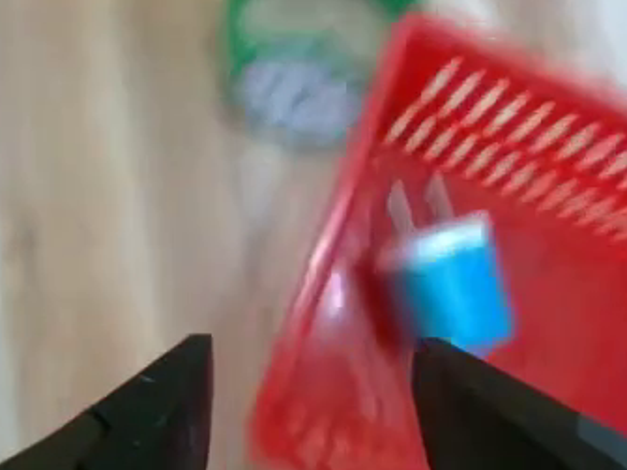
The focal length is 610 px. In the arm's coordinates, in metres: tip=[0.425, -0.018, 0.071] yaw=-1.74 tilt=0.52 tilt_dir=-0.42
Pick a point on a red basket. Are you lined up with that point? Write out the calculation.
Red basket: pixel (594, 309)
Spot straight below the gripper: (286, 356)
Offset right in the picture ≈ 0.116 m
Offset up in the picture ≈ 0.015 m
Picture right, in the arm's axes = (cos(yaw), sin(yaw)) = (cos(-1.74), sin(-1.74)) = (-0.168, -0.986)
Picture up, in the arm's axes = (-sin(yaw), cos(yaw)) = (0.986, -0.168)
Move = offset right × picture right + offset up × picture up = 0.116 × (-0.168, -0.986) + 0.015 × (0.986, -0.168) = (-0.005, -0.117) m
Target = tip + move = (0.425, -0.018) + (-0.005, -0.117) = (0.420, -0.135) m
Length of the move = √((-0.005)² + (-0.117)²) = 0.117 m
Lined up (within 0.02 m)? 0.117 ≥ 0.02, so no
